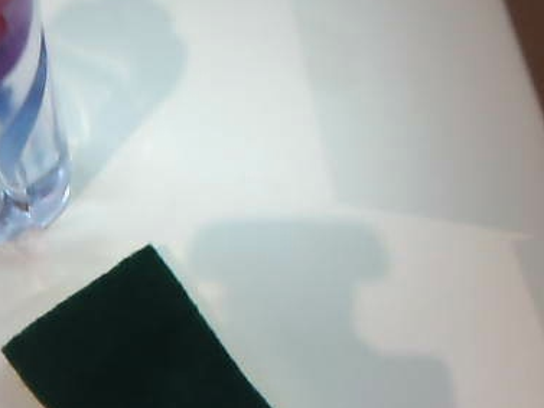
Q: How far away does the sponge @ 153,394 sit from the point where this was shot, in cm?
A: about 24.6 cm
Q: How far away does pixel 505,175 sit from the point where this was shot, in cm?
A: about 34.1 cm
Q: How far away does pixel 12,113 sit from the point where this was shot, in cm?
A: about 19.4 cm
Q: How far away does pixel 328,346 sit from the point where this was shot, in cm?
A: about 29.3 cm
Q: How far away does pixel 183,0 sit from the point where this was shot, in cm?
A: about 33.6 cm
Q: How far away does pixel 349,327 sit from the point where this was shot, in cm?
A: about 29.8 cm
